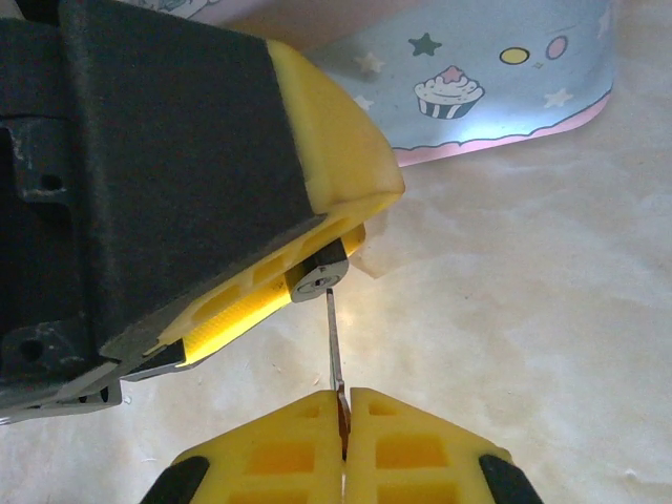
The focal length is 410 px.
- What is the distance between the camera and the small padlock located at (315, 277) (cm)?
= 9.7
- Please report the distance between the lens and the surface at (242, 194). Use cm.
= 6.3
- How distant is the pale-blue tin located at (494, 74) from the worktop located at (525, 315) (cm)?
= 6.2
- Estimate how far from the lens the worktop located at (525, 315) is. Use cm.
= 10.9
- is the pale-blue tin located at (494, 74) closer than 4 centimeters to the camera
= No
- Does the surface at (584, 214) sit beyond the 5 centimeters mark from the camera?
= Yes
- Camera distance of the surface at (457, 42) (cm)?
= 9.0
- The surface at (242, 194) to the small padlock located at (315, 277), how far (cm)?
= 3.8
